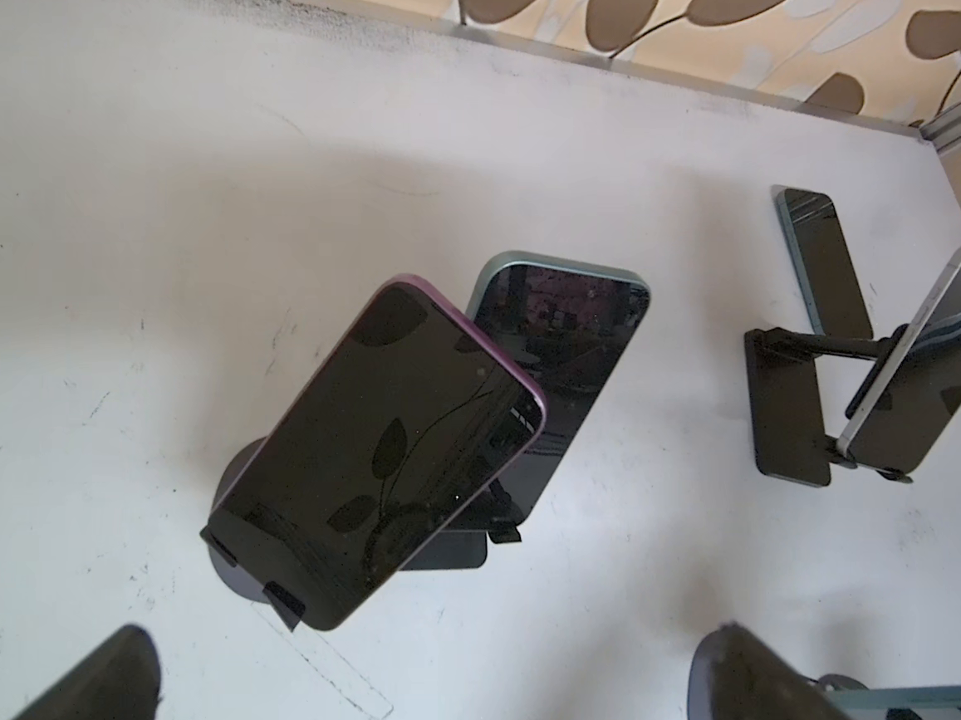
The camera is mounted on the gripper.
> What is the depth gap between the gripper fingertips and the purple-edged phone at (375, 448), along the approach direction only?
About 10.0 centimetres, forward only.
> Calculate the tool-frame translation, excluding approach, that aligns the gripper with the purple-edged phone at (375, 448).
Go 2.2 centimetres to the left and 3.6 centimetres down.
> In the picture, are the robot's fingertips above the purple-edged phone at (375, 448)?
No.
